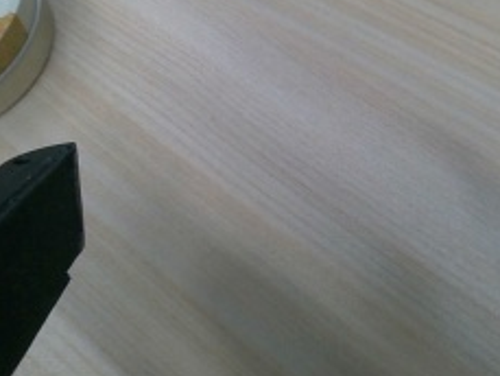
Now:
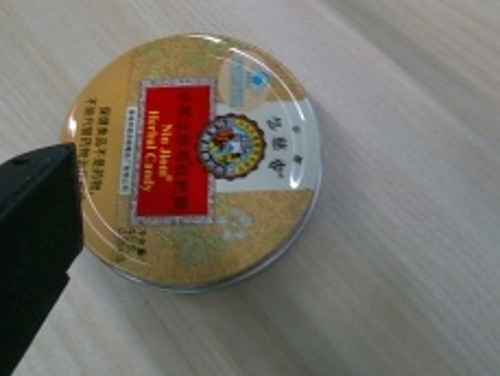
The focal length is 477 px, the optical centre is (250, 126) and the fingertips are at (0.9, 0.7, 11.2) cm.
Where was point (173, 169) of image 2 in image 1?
out of view
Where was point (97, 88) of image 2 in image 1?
out of view
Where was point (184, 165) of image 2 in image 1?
out of view
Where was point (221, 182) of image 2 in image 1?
out of view
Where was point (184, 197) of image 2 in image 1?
out of view
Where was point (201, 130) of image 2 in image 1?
out of view
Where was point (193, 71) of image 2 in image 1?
out of view
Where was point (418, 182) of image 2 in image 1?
[148, 17]
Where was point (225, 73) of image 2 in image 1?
out of view
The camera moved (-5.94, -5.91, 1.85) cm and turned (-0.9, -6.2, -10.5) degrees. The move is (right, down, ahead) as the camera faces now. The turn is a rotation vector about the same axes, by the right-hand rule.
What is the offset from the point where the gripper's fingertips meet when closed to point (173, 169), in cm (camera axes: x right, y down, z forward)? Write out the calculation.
Match in image 1: out of view, so can't triangulate
Depth by eye ≈ 12.2 cm
Right of the camera = (x - centre x) · depth / focal length = (173 - 250) · 12.2 / 477 = -2.0 cm
Down from the camera = (y - centre y) · depth / focal length = (169 - 126) · 12.2 / 477 = 1.1 cm
From the fingertips = (right, down, depth) - fingertips = (-2.0, 1.1, 12.2) - (0.9, 0.7, 11.2) = (-2.9, 0.4, 1.0) cm
Between the fingers? maybe
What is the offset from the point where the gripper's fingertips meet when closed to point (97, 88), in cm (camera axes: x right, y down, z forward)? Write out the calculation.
Match in image 1: out of view, so can't triangulate
Depth by eye ≈ 13.2 cm
Right of the camera = (x - centre x) · depth / focal length = (97 - 250) · 13.2 / 477 = -4.2 cm
Down from the camera = (y - centre y) · depth / focal length = (88 - 126) · 13.2 / 477 = -1.1 cm
From the fingertips = (right, down, depth) - fingertips = (-4.2, -1.1, 13.2) - (0.9, 0.7, 11.2) = (-5.1, -1.8, 2.0) cm
Between the fingers? no
